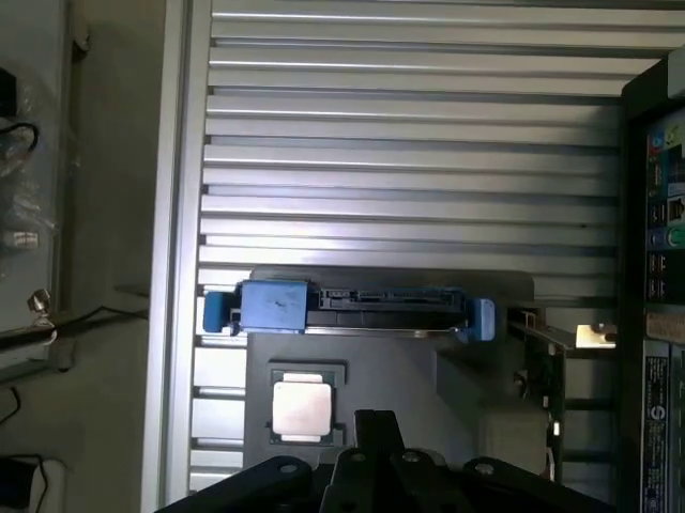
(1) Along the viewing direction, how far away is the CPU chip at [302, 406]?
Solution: About 306 millimetres.
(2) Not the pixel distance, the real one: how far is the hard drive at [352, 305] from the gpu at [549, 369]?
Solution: About 152 millimetres.
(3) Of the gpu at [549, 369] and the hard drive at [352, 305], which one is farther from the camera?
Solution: The gpu.
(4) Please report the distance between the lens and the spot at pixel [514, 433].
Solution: About 179 millimetres.
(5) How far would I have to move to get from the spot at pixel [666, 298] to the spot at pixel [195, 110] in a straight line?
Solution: About 375 millimetres.
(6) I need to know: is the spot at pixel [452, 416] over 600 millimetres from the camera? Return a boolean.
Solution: False
